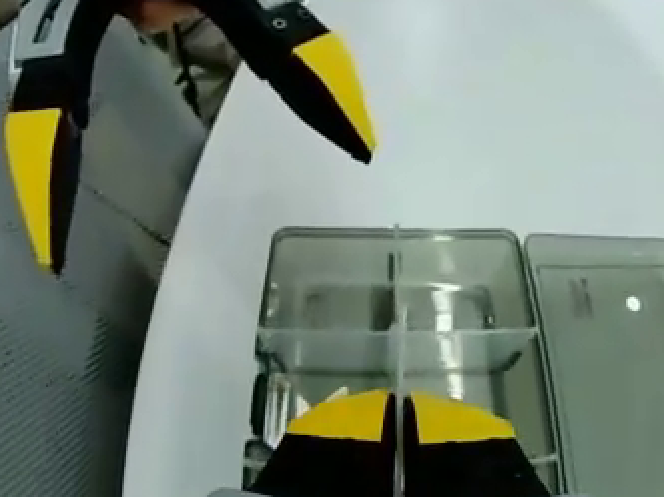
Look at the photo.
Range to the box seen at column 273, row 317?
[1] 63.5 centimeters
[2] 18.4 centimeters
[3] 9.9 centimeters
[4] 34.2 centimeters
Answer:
[2] 18.4 centimeters
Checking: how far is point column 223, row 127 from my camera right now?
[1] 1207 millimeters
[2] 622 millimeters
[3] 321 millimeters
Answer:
[3] 321 millimeters
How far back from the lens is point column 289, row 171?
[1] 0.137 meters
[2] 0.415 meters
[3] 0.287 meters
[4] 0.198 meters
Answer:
[3] 0.287 meters
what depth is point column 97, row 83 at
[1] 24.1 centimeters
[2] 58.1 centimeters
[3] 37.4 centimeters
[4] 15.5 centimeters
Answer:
[1] 24.1 centimeters
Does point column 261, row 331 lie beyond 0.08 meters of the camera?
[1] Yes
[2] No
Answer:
[1] Yes
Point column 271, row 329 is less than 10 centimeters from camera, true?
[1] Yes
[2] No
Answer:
[2] No
